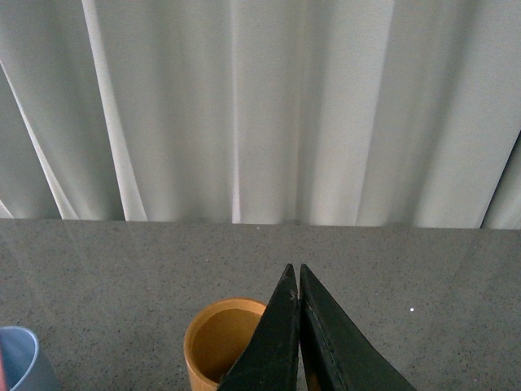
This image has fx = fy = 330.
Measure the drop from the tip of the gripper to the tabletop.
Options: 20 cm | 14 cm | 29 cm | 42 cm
29 cm
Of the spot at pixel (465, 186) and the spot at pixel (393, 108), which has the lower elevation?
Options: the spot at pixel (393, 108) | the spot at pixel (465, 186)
the spot at pixel (465, 186)
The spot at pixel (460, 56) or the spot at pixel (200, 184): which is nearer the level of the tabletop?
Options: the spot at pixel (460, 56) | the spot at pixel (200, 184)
the spot at pixel (200, 184)
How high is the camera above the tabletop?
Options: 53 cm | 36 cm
36 cm
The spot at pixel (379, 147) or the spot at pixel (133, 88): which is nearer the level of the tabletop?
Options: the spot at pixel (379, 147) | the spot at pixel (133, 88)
the spot at pixel (379, 147)
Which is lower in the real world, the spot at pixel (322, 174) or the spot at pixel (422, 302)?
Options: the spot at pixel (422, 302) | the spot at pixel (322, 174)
the spot at pixel (422, 302)
